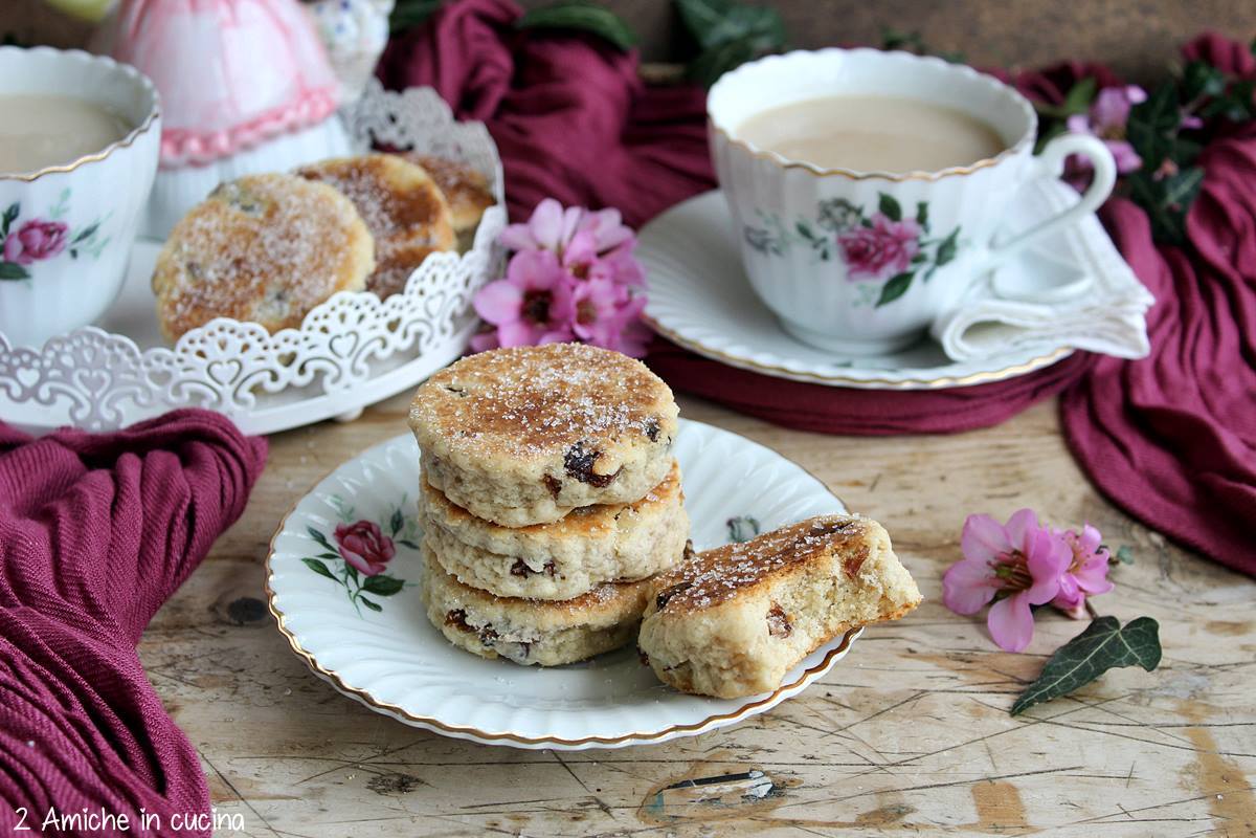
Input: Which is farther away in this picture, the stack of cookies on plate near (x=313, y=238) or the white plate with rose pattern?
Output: the stack of cookies on plate
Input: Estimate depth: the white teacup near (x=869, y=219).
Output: approximately 22.1 inches
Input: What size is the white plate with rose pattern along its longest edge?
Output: approximately 5.8 inches
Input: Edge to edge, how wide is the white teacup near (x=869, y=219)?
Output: approximately 3.7 inches
